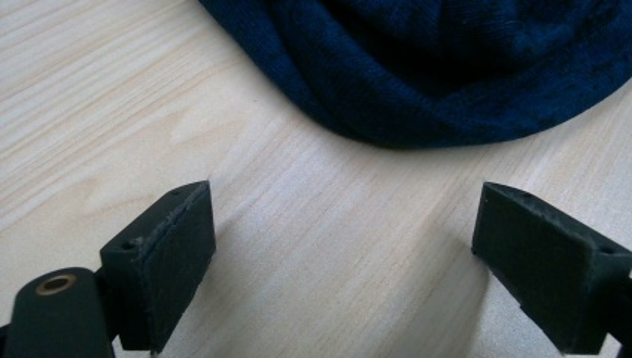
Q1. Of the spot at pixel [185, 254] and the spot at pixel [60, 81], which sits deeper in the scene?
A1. spot at pixel [60, 81]

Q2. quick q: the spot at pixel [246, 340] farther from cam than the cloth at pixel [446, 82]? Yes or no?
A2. No

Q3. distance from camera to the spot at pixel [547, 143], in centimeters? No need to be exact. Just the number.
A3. 12

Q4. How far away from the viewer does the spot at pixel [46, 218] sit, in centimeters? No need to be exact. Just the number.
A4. 11

